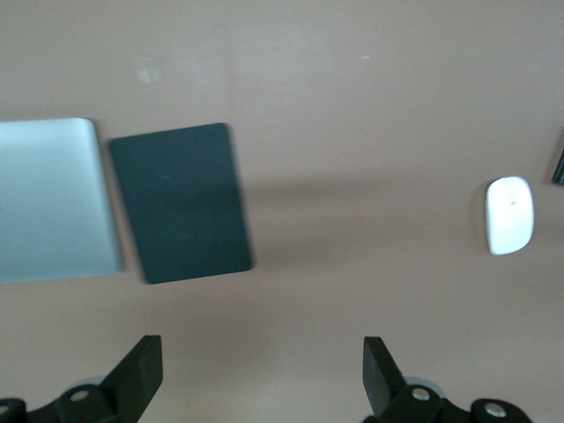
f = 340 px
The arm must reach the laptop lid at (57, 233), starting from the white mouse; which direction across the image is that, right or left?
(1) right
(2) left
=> 2
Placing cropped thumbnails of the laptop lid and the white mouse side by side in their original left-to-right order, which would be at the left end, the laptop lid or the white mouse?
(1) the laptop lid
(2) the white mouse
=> 1
